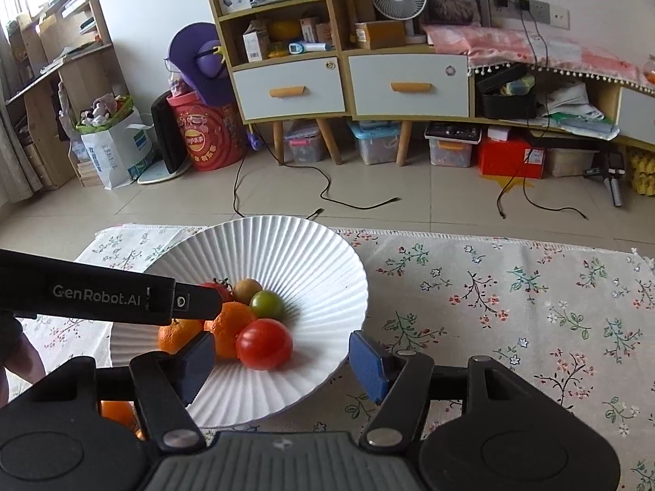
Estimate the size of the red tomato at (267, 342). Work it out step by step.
Real span: about 3.7 cm
Edges: (240, 360), (287, 330)
Span in the image = sqrt((287 - 240)^2 + (360 - 330)^2) = 56 px
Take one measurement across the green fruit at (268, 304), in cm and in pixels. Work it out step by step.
Real span: about 2.6 cm
Edges: (250, 303), (284, 306)
Span in the image = sqrt((284 - 250)^2 + (306 - 303)^2) = 34 px
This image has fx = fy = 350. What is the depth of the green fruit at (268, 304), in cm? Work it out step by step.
Distance = focal length * real span / span in the image = 350 * 2.6 / 34 = 26.8 cm
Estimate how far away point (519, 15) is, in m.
0.730
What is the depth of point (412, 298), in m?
0.271
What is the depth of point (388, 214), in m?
0.908
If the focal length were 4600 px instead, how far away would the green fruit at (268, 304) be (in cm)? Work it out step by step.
Distance = focal length * real span / span in the image = 4600 * 2.6 / 34 = 351.8 cm
